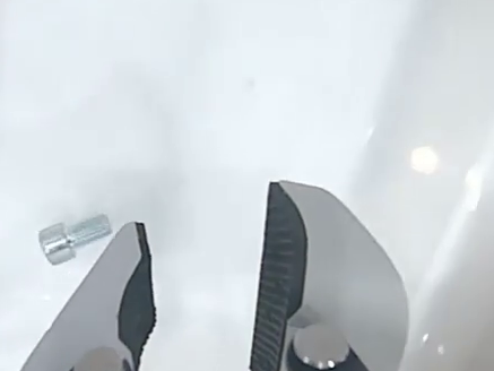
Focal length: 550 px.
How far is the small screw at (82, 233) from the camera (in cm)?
19.1
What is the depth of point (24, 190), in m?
0.176
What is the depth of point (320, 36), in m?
0.164
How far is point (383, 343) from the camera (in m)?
0.094
